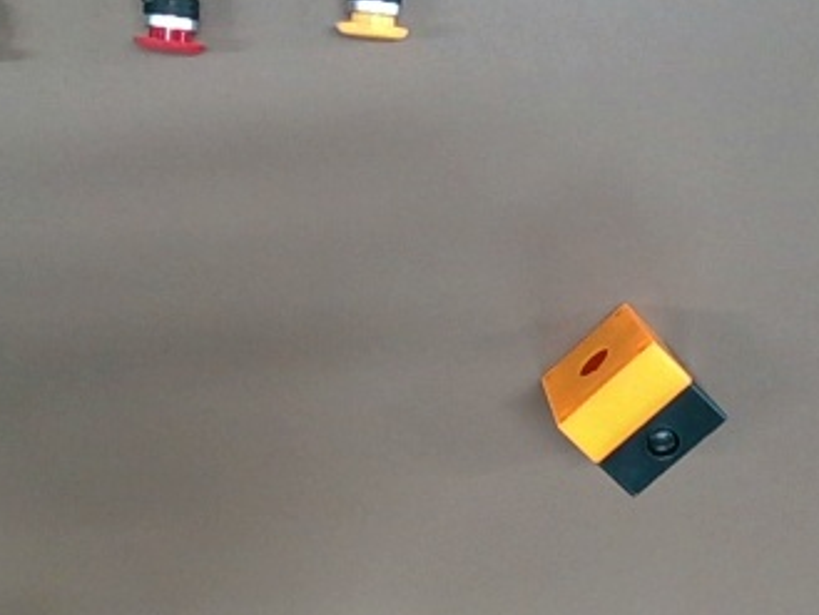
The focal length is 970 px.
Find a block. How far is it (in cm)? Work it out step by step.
Position in the image: (628, 404)
Edge pixels: (577, 346), (676, 461)
Size in the image = sqrt((676 - 577)^2 + (461 - 346)^2) = 152 px
True size: about 9.1 cm
Depth = focal length * true size / size in the image = 970 * 9.1 / 152 = 58.1 cm
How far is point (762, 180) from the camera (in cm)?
56.7
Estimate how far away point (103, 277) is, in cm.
58.9
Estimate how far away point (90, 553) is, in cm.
65.3
